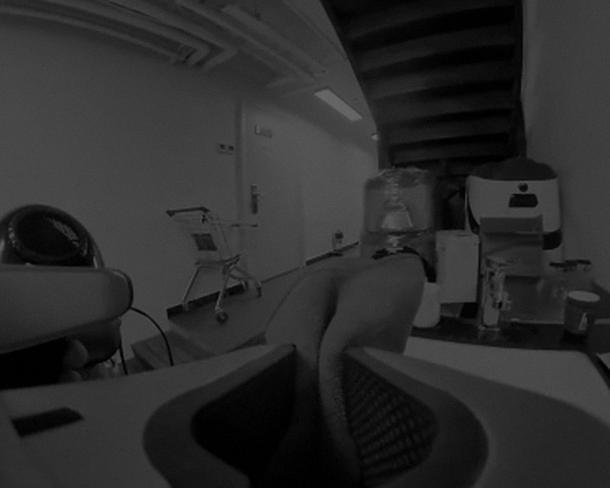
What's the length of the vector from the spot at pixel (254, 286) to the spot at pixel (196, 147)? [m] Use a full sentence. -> A straight line from the spot at pixel (254, 286) to the spot at pixel (196, 147) would be 1.48 metres long.
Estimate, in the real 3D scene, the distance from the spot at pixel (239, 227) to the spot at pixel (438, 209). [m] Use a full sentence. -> The Euclidean distance from the spot at pixel (239, 227) to the spot at pixel (438, 209) measures 1.86 metres.
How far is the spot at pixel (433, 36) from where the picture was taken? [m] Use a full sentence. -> Seen from the camera, the spot at pixel (433, 36) lies at a depth of 1.26 metres.
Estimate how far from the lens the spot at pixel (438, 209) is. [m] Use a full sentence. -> Looking through the camera, the spot at pixel (438, 209) is about 1.51 metres away.
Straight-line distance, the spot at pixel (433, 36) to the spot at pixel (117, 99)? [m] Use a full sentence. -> A string stretched from the spot at pixel (433, 36) to the spot at pixel (117, 99) would measure 2.31 metres.
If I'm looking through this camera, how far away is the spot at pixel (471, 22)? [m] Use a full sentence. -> The camera is separated from the spot at pixel (471, 22) by 1.06 metres.
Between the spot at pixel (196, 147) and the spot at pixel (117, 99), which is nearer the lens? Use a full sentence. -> Of the spot at pixel (117, 99) and the spot at pixel (196, 147), the lower depth value goes to the spot at pixel (117, 99).
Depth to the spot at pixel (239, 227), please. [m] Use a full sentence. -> The camera is separated from the spot at pixel (239, 227) by 2.52 metres.
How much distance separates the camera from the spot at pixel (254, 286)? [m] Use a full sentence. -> The image puts the spot at pixel (254, 286) at a depth of 2.61 metres.
